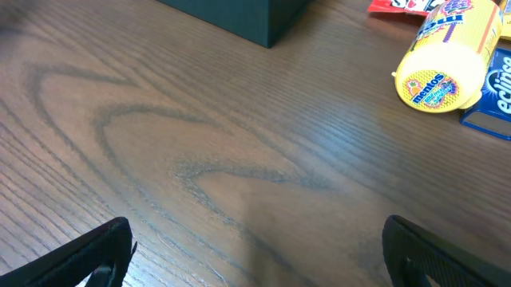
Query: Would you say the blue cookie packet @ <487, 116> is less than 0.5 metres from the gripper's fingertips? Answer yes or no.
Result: yes
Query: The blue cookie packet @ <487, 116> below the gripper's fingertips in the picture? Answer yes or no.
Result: no
